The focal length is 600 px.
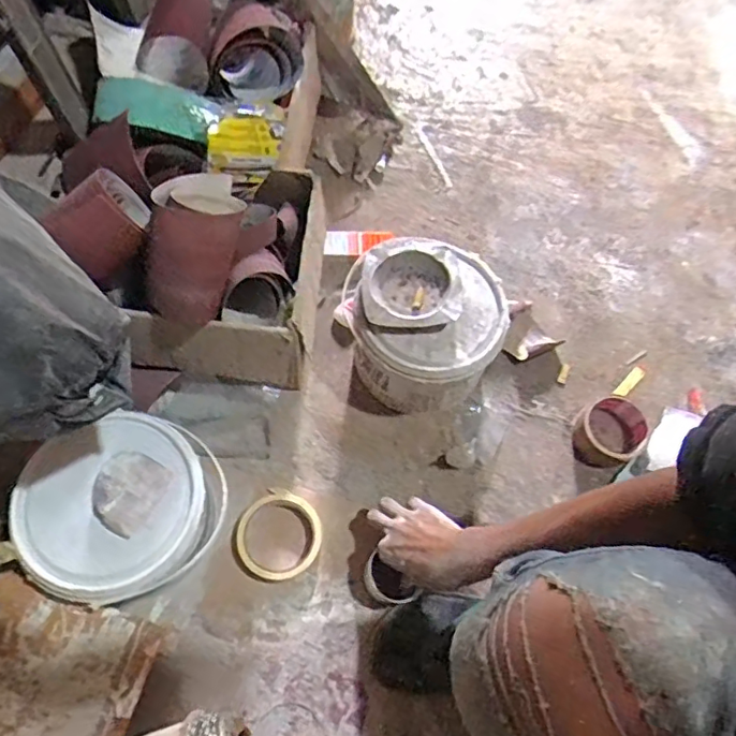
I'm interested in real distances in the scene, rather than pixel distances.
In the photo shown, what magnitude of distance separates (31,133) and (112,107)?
0.700ft

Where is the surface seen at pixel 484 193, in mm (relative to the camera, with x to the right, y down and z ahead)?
(193, -289, 1004)

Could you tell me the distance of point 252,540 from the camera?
0.697 meters

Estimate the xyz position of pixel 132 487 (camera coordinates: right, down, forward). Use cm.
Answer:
(-22.5, 11.4, 57.7)

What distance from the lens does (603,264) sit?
3.119 ft

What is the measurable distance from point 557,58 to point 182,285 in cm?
99.2

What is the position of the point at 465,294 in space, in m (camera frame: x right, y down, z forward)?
(0.117, -0.089, 0.728)

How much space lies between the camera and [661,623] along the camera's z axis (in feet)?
0.852

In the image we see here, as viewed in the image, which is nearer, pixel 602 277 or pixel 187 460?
pixel 187 460

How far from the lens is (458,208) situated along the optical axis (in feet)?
3.214

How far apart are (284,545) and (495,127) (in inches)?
31.62

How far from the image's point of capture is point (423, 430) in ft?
2.615

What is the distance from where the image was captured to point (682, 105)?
1211 millimetres

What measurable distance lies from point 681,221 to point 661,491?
2.350ft

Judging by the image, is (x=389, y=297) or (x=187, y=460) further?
(x=389, y=297)

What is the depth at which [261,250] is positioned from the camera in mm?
709

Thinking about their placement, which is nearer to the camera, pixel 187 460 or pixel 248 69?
pixel 187 460

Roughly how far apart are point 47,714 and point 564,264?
86.4 cm

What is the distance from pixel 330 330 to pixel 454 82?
584 mm

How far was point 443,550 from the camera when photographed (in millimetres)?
601

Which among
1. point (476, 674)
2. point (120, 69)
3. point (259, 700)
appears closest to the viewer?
point (476, 674)

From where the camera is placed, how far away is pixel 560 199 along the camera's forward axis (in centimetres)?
101.4

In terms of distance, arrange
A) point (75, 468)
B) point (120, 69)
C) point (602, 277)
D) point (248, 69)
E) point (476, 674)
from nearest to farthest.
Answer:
point (476, 674), point (75, 468), point (120, 69), point (248, 69), point (602, 277)
